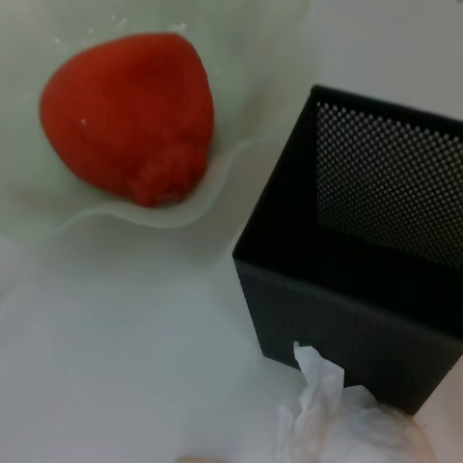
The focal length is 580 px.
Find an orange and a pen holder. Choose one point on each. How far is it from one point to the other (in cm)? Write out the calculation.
Orange: pixel (129, 111), depth ≈ 27.5 cm
Pen holder: pixel (385, 289), depth ≈ 27.1 cm
Gap across the image ≈ 14.5 cm
Depth gap = 27.5 - 27.1 = 0.4 cm
Total distance = √(gap across the image² + depth gap²) = √(14.5² + 0.4²) = 14.5 cm
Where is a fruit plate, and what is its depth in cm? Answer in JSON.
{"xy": [0, 207], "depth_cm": 28.1}
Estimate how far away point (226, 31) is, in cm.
34.2
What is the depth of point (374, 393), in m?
0.241
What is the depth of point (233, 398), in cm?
26.1
